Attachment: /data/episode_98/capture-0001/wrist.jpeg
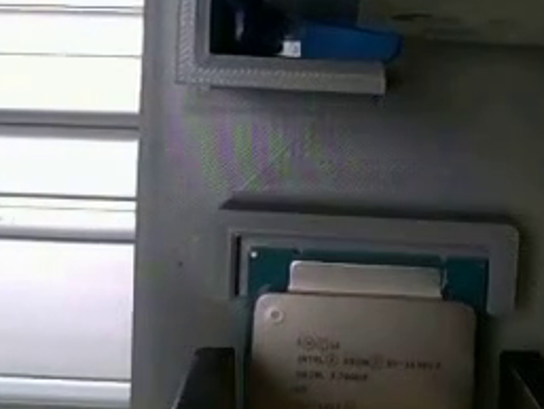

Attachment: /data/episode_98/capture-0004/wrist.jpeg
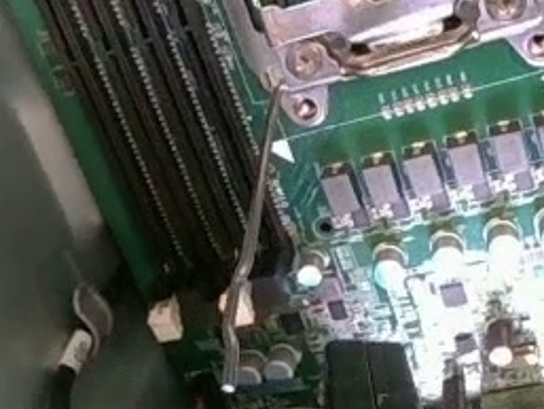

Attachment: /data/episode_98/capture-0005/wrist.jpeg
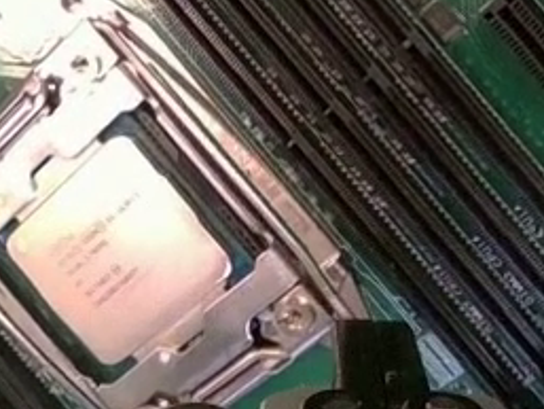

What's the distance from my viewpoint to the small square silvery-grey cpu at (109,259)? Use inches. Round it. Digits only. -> 7
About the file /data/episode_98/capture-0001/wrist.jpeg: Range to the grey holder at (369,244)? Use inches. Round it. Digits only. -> 6
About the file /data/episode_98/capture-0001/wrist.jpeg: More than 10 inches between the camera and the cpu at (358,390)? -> no
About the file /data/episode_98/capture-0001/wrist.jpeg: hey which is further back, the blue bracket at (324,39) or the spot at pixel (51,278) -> spot at pixel (51,278)
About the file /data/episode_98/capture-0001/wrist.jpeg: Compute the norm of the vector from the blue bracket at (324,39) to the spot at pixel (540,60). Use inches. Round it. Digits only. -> 2
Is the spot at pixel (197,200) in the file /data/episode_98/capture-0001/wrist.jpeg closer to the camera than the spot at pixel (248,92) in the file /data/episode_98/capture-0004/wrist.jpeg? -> yes
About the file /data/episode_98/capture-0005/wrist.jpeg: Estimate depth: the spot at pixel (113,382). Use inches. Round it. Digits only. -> 8
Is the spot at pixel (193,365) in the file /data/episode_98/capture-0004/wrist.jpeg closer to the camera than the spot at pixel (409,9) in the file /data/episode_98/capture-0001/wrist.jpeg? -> no
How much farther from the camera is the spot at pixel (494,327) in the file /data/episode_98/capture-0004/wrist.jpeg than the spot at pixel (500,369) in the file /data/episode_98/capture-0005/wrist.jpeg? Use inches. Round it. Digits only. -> 2
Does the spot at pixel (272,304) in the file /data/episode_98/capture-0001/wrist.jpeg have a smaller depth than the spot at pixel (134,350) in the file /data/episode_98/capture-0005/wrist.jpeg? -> yes
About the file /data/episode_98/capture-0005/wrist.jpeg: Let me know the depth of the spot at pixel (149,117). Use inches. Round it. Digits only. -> 7
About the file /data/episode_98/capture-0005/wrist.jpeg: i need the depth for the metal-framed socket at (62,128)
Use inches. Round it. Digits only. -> 7
